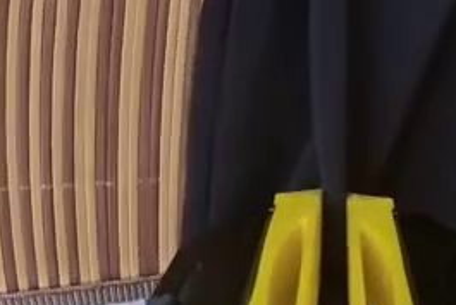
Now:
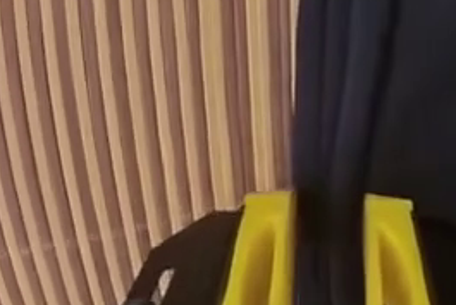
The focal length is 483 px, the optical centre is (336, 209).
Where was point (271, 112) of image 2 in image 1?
[138, 96]
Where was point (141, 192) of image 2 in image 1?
[8, 154]
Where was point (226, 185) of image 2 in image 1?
[88, 159]
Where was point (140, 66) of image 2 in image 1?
[22, 35]
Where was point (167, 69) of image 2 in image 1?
[46, 42]
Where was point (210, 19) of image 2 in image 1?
[92, 1]
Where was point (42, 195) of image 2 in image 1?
out of view
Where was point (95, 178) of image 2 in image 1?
out of view
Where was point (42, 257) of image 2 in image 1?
out of view
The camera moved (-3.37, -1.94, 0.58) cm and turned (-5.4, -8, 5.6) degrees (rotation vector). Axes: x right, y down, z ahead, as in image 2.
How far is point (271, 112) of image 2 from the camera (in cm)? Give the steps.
In image 1: (138, 96)
Lens distortion: too large to triangulate
Depth by eye ≈ 18.1 cm
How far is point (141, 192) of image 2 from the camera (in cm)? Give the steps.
In image 1: (8, 154)
Lens distortion: too large to triangulate
Depth by eye ≈ 16.9 cm
